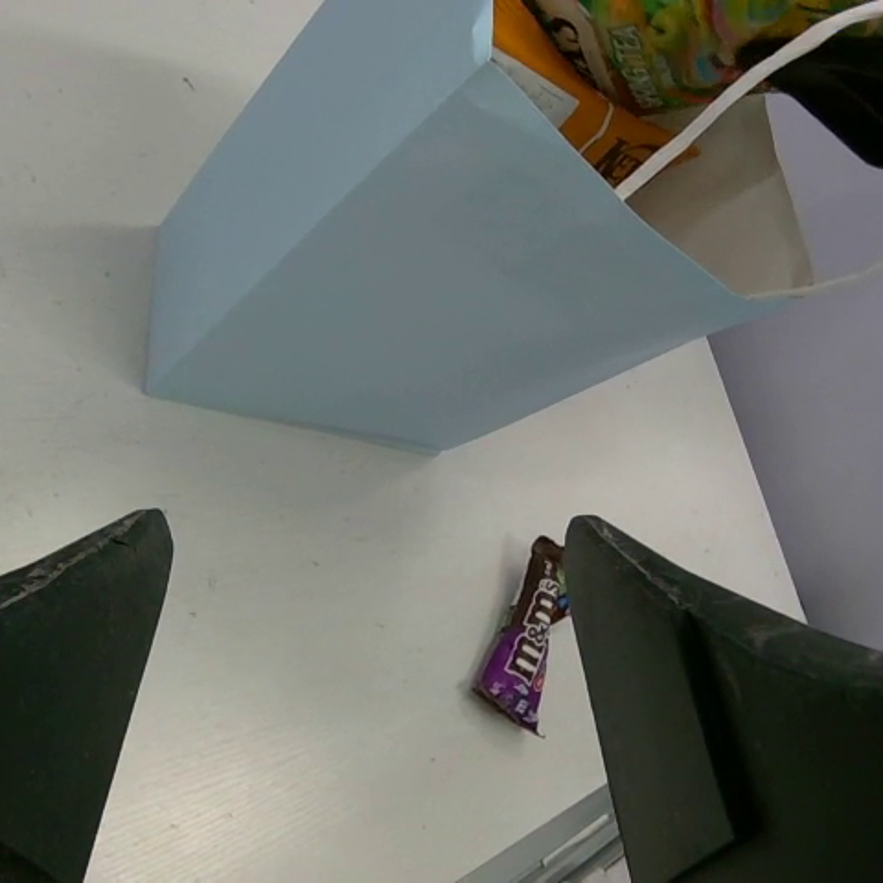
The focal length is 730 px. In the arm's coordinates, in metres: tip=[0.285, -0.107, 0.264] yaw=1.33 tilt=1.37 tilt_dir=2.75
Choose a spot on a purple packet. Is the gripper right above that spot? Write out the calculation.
Purple packet: pixel (510, 679)
Going straight down, the gripper lands at: (54, 665)
Offset right in the picture ≈ 0.271 m
Offset up in the picture ≈ 0.014 m
Picture right, in the arm's axes = (cos(yaw), sin(yaw)) = (cos(1.33), sin(1.33)) = (0.238, 0.971)
Picture up, in the arm's axes = (-sin(yaw), cos(yaw)) = (-0.971, 0.238)
Move = offset right × picture right + offset up × picture up = 0.271 × (0.238, 0.971) + 0.014 × (-0.971, 0.238) = (0.051, 0.266) m
Goal = tip + move = (0.285, -0.107) + (0.051, 0.266) = (0.336, 0.159) m
Distance to move = √(0.051² + 0.266²) = 0.271 m
Lined up (within 0.02 m)? 0.271 ≥ 0.02, so no
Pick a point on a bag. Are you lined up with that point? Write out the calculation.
Bag: pixel (396, 265)
Going straight down, the gripper lands at: (54, 665)
Offset right in the picture ≈ 0.057 m
Offset up in the picture ≈ 0.138 m
Picture right, in the arm's axes = (cos(yaw), sin(yaw)) = (cos(1.33), sin(1.33)) = (0.238, 0.971)
Picture up, in the arm's axes = (-sin(yaw), cos(yaw)) = (-0.971, 0.238)
Move = offset right × picture right + offset up × picture up = 0.057 × (0.238, 0.971) + 0.138 × (-0.971, 0.238) = (-0.120, 0.088) m
Goal = tip + move = (0.285, -0.107) + (-0.120, 0.088) = (0.165, -0.019) m
Distance to move = √((-0.120)² + 0.088²) = 0.149 m
Lined up (within 0.02 m)? 0.149 ≥ 0.02, so no
